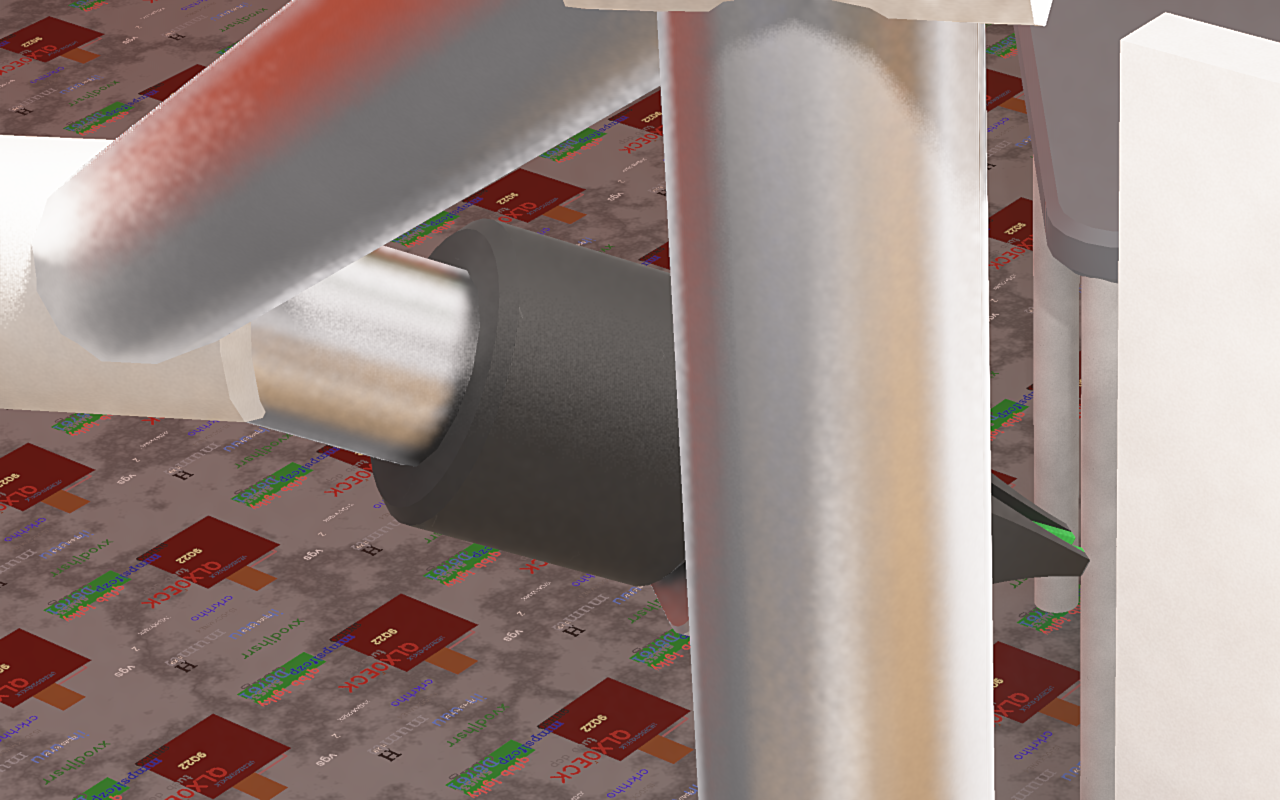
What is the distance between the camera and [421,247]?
10.700ft

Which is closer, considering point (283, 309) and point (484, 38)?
point (484, 38)

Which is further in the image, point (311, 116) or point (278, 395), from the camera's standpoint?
point (278, 395)

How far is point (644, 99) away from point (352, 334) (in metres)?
2.624

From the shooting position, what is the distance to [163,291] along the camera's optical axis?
30.74 inches

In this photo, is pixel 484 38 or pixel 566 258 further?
pixel 566 258

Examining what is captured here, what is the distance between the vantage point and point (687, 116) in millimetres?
556

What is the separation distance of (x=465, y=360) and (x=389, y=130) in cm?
21.4

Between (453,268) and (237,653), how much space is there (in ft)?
6.271

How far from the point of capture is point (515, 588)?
9.273ft

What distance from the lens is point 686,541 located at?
0.598 metres

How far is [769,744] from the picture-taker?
1.954 ft

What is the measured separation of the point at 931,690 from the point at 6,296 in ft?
0.977

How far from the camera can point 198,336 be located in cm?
80.6

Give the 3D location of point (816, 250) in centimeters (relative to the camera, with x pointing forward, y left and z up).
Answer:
(55.4, -2.2, 1.9)

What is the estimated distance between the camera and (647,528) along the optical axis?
883 mm

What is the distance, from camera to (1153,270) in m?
1.102

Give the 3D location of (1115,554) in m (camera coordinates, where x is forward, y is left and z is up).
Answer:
(2.307, -0.250, -0.081)

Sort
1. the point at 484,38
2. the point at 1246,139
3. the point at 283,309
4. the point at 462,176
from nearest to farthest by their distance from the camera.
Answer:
the point at 484,38 < the point at 462,176 < the point at 283,309 < the point at 1246,139

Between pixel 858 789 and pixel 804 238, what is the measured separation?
0.280 feet

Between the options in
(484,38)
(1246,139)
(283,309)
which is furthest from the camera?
(1246,139)

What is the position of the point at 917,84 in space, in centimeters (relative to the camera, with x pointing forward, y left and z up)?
(54.7, -3.5, 3.9)

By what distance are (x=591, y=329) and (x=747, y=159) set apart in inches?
12.64
